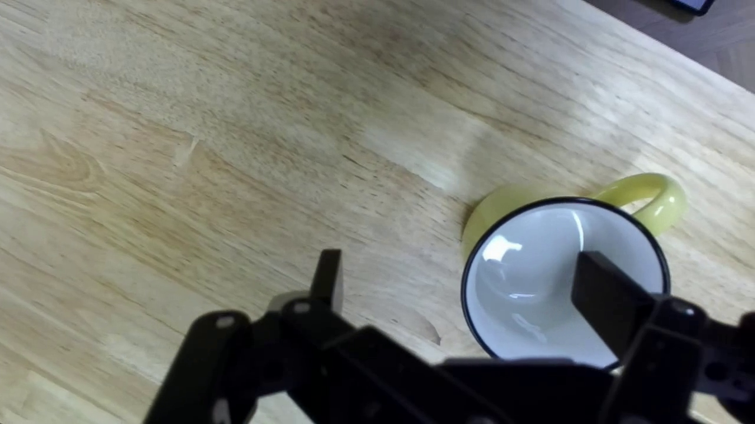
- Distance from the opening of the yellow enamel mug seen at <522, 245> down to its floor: 8 cm
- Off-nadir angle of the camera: 15 degrees
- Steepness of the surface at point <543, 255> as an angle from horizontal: 3 degrees
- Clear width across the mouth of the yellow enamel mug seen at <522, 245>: 9 cm
